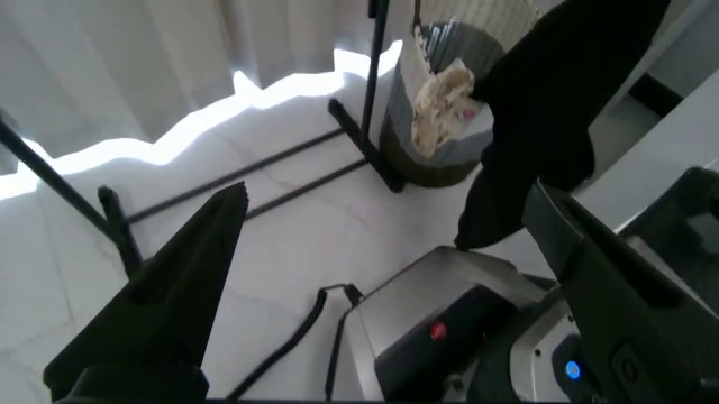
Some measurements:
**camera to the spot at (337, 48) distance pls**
120.4 centimeters

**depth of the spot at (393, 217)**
105.9 centimeters

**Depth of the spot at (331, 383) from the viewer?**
59.8 centimeters

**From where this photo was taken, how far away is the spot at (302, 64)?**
119.3 centimeters

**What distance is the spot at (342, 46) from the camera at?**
121.3 centimeters

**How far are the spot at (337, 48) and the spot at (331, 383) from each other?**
101.0 centimeters

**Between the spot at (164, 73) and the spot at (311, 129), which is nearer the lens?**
the spot at (164, 73)

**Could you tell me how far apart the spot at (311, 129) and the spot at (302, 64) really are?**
21.5 centimeters

